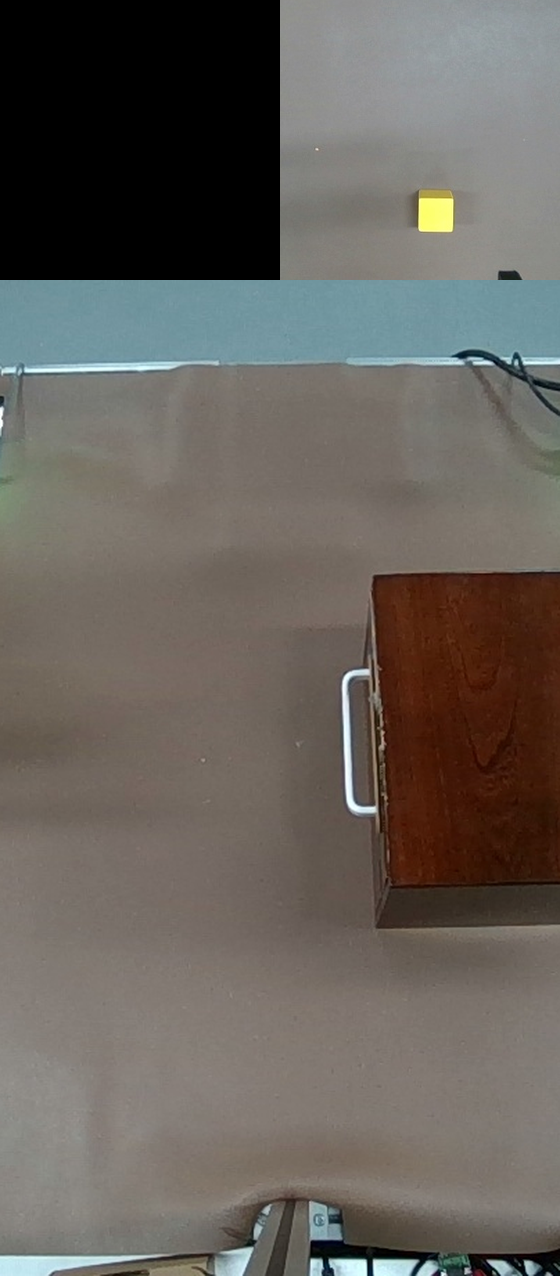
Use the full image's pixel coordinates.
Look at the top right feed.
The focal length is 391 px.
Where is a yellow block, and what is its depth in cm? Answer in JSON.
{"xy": [435, 211], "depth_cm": 54.1}
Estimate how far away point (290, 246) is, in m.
0.604
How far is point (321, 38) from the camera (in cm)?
56.4
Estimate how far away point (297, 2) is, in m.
0.558
